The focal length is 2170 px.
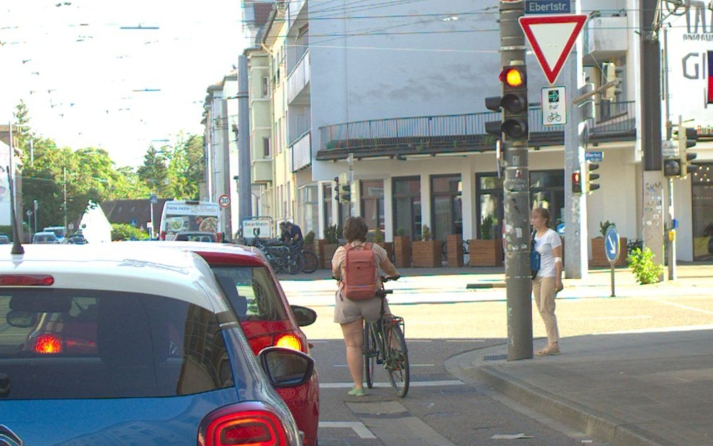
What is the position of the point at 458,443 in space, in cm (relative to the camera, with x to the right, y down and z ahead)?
(76, 162, 1604)

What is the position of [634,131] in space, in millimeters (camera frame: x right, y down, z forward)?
(8707, -2860, 68140)

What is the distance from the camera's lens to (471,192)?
71686 mm

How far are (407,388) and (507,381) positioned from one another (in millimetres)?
999

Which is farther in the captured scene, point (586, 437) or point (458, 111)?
point (458, 111)

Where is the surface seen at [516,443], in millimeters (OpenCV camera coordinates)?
(1156, 1583, 15669)

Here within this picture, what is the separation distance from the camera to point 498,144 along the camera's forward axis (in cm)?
6640

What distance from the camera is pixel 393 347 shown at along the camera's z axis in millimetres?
21310

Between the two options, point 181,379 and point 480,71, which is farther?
point 480,71

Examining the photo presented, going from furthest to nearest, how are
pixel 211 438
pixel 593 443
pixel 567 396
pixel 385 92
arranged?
pixel 385 92 → pixel 567 396 → pixel 593 443 → pixel 211 438

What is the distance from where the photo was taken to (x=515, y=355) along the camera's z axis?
82.5ft

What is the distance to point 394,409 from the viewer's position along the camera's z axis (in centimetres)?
1922

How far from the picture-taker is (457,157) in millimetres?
71819

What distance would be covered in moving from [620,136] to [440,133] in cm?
1155

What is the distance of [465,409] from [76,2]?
72.1 feet

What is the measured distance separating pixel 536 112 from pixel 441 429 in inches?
2276

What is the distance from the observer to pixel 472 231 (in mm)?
67023

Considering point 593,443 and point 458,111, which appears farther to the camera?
point 458,111

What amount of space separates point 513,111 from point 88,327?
69.1 meters

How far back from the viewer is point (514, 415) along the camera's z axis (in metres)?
18.0

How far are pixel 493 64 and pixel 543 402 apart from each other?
56002 millimetres

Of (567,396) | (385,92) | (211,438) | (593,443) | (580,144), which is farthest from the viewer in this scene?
(385,92)

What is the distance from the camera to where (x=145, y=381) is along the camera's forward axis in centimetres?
559
